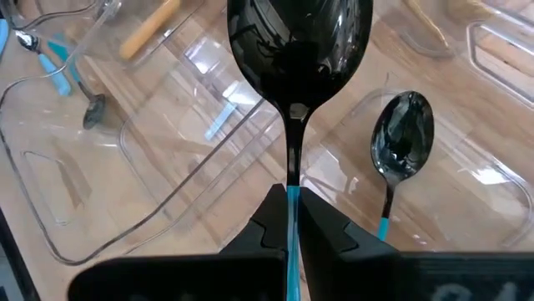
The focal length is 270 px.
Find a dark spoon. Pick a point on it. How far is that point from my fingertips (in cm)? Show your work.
Where the fingertips would meet: pixel (298, 196), depth: about 10.9 cm
Dark spoon: pixel (403, 134), depth: about 19.3 cm
Forward = object depth - fingertip depth = 19.3 - 10.9 = 8.4 cm
Right of the fingertips: about 8.4 cm
Down from the fingertips: about -3.0 cm
Distance = sqrt(forward^2 + right^2 + down^2) = sqrt(8.4^2 + 8.4^2 + (-3.0)^2) = 12.3 cm
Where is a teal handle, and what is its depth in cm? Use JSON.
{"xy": [60, 80], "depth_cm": 36.9}
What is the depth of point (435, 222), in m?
0.199
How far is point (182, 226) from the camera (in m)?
0.271
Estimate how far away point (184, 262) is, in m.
0.034
